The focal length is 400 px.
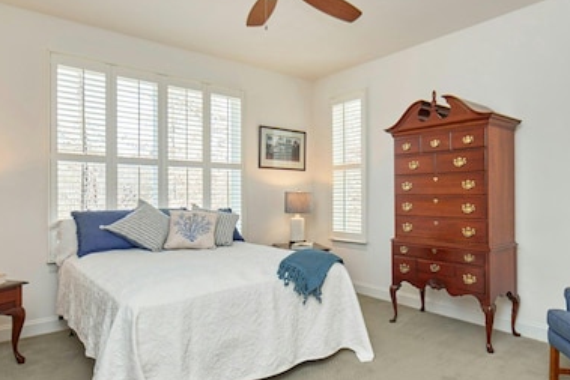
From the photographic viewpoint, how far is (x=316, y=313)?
9.05ft

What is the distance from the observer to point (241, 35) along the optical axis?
404cm

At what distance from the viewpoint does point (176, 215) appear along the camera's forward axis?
3.88 metres

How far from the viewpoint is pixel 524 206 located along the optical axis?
122 inches

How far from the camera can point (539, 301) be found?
297 centimetres

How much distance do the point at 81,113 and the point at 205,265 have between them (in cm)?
209

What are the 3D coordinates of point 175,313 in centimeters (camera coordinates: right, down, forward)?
(-55, 65, 222)

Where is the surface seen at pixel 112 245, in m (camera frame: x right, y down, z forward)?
(-1.41, 0.48, 3.67)

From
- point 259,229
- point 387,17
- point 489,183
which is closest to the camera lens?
point 489,183

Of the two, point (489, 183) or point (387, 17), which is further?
point (387, 17)

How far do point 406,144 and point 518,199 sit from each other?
1.06 m

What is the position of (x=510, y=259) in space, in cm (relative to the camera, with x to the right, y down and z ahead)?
(186, 57, 305)

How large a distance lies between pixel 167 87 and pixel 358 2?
2.22m

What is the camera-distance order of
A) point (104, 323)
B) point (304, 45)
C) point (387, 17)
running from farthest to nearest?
point (304, 45) → point (387, 17) → point (104, 323)

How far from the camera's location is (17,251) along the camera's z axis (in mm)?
3785

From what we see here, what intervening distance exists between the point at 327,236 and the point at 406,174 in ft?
6.18

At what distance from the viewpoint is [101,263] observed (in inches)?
126

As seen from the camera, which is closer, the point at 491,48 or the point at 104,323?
the point at 104,323

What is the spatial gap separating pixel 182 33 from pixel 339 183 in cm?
233

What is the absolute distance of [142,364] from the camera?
2130 millimetres

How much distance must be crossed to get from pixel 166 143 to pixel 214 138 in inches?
21.0

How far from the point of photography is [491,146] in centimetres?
291

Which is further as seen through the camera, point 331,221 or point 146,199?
point 331,221
